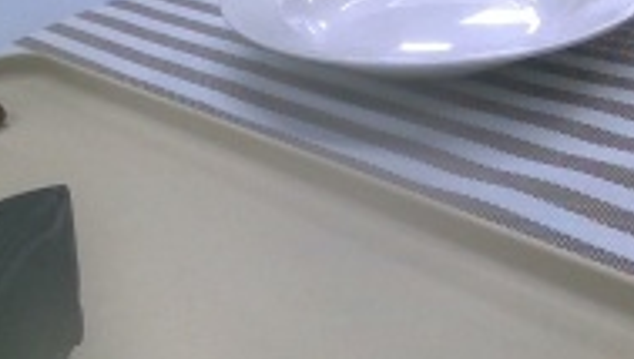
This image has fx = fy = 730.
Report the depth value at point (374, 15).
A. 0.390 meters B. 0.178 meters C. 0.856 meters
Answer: A.
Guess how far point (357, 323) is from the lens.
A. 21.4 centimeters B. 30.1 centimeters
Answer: A.
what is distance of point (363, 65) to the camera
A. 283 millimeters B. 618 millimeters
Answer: A.
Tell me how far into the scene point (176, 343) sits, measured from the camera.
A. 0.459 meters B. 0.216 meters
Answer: B.
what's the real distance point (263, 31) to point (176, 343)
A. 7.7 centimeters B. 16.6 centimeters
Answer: B.
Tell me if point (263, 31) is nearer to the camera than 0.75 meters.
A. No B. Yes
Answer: B.
